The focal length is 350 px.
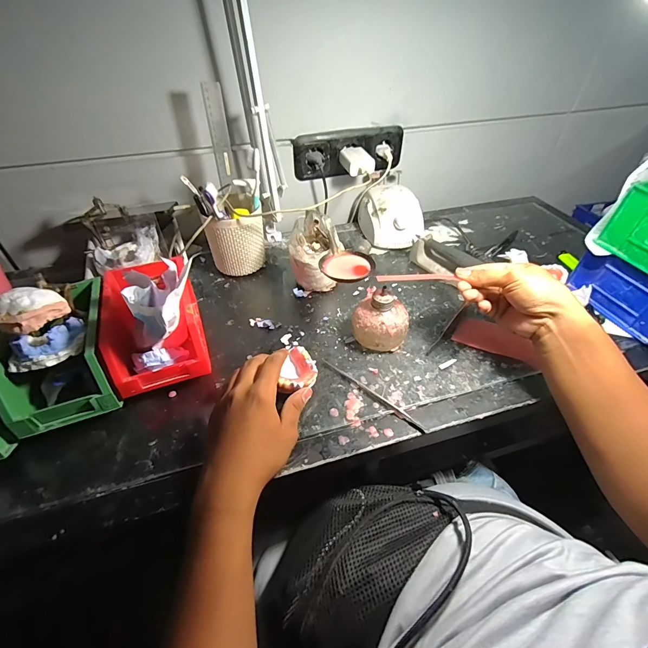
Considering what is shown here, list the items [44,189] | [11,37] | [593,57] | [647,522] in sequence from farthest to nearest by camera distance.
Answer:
[593,57] > [44,189] > [11,37] > [647,522]

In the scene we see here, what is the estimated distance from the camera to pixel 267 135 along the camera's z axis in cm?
53.3

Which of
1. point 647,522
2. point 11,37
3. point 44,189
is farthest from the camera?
point 44,189

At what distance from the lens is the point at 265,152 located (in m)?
0.544

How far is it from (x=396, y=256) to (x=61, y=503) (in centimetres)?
57.9

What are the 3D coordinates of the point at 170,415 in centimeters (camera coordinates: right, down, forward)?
(-17.8, 10.7, 40.1)

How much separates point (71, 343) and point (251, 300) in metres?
0.244

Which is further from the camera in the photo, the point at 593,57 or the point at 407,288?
the point at 593,57

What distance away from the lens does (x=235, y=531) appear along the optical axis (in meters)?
0.296

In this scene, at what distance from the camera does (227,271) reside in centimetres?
58.6

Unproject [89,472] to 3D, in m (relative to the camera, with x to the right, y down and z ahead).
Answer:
(-0.240, 0.152, 0.354)

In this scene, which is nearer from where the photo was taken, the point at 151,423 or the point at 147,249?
the point at 151,423

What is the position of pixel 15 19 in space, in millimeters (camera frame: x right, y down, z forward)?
(-394, -389, 441)

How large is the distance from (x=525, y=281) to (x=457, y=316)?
0.131m

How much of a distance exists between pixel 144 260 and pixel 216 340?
0.161 m

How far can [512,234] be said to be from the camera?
68.2 centimetres

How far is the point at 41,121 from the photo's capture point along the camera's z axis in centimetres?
50.8

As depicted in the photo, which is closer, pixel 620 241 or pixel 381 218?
pixel 620 241

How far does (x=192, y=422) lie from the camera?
39.7 centimetres

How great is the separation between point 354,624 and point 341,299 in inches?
15.44

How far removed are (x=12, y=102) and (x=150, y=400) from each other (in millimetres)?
465

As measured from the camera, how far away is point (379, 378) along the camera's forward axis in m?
0.441

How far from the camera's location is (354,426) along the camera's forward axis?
0.397m
